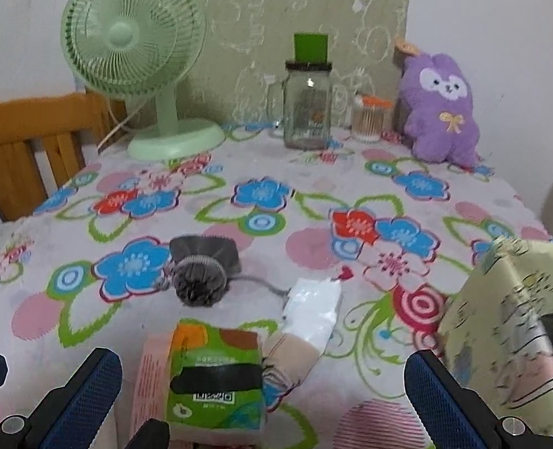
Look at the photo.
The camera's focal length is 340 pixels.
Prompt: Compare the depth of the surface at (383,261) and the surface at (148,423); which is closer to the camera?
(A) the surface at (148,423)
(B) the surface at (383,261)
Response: A

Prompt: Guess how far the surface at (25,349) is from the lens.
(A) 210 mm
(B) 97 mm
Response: A

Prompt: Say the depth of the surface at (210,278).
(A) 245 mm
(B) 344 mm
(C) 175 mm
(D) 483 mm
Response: A

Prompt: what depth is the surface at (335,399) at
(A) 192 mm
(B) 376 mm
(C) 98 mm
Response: A

